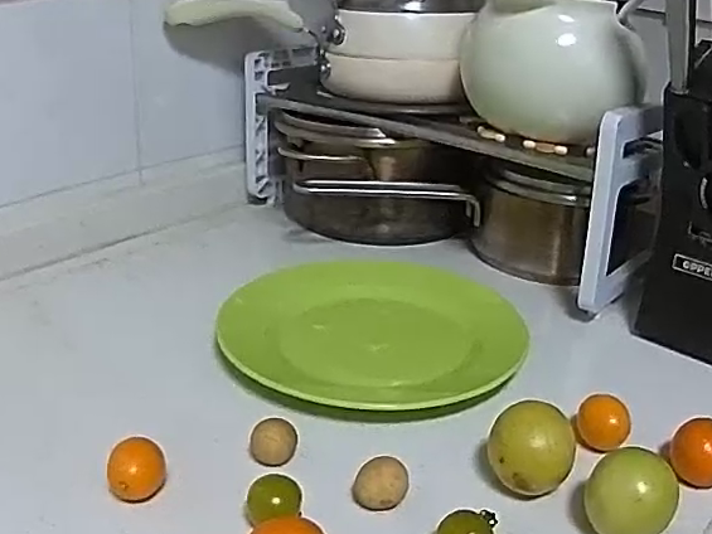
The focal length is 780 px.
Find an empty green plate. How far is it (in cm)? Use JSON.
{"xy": [374, 335], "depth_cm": 56.0}
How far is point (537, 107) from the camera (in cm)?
54.7
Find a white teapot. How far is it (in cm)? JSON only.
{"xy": [548, 64], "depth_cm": 52.6}
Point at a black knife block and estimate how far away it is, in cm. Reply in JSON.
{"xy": [707, 238], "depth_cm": 50.2}
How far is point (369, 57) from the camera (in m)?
0.67
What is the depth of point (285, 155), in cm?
74.3
